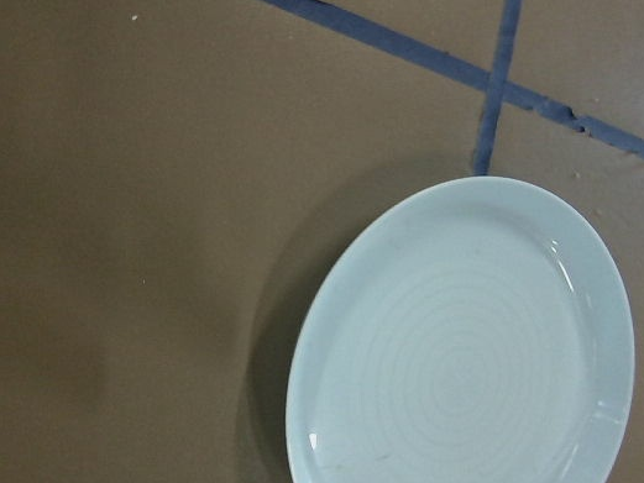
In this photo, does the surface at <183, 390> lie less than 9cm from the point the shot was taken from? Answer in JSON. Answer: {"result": false}
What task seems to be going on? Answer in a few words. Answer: Approaching a dish, perhaps to pick it up
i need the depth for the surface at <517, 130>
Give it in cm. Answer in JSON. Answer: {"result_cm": 27.8}
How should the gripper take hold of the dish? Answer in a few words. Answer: Gently, by the rim
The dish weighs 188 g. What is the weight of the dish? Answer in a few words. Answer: 188 g
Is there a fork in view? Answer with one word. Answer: No
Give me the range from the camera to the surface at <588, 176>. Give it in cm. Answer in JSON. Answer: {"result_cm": 29.9}
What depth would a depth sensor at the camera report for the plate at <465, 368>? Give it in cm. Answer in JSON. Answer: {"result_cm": 26.7}
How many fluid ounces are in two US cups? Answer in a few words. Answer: 16 fluid ounces
